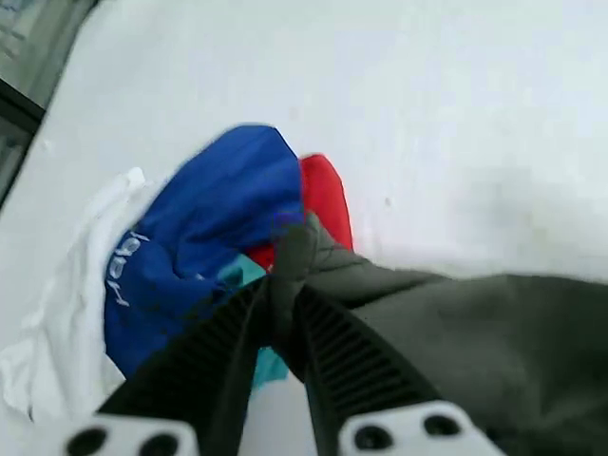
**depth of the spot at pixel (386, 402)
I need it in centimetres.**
8.2 centimetres

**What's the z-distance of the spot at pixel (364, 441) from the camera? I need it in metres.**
0.074 metres

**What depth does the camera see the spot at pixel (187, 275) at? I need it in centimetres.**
28.2 centimetres

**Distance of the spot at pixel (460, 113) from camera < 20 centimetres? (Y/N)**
N

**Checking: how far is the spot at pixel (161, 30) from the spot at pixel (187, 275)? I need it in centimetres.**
29.6 centimetres

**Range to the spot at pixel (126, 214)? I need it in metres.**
0.365 metres

